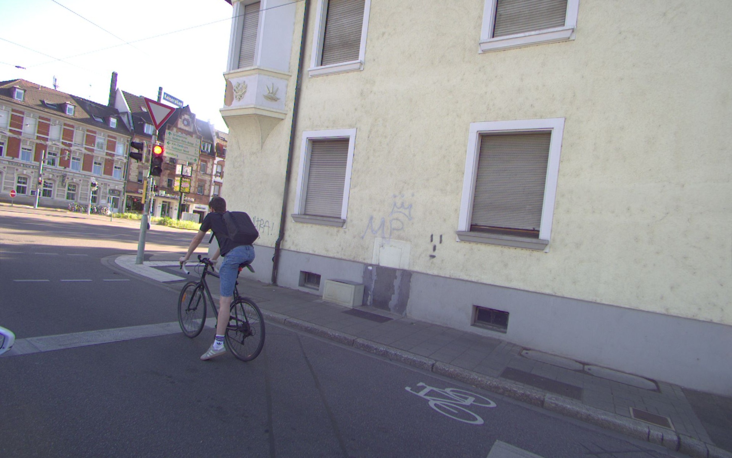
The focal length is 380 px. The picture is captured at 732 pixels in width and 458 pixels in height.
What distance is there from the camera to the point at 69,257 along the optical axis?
32.5 ft

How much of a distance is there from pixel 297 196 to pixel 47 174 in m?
54.2

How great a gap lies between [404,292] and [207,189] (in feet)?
216

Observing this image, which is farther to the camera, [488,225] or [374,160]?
[374,160]

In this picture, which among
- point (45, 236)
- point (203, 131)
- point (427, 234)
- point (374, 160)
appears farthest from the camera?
point (203, 131)

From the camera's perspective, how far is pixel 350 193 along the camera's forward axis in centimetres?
810

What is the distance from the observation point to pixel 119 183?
5376 cm

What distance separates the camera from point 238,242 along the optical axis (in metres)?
4.14

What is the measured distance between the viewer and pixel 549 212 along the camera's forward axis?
608cm

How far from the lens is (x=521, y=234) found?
644cm

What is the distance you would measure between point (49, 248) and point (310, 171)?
328 inches

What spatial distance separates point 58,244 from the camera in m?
12.2

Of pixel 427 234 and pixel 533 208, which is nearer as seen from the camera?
pixel 533 208

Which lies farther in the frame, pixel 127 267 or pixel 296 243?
pixel 127 267

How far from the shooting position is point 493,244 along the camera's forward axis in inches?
254

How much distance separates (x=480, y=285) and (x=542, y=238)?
4.10 ft

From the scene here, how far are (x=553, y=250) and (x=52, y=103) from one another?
62.3 metres

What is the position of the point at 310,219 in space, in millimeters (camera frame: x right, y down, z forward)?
(-1285, -429, 8516)

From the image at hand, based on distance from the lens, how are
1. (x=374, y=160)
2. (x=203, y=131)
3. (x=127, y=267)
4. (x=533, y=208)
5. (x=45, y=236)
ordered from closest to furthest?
(x=533, y=208), (x=374, y=160), (x=127, y=267), (x=45, y=236), (x=203, y=131)

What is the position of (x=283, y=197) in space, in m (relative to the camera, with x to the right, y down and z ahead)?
(-2.03, -0.98, 9.09)

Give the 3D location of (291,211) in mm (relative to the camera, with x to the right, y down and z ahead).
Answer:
(-1824, -639, 8992)

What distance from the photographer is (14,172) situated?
145ft

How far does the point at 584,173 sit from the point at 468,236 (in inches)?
79.1
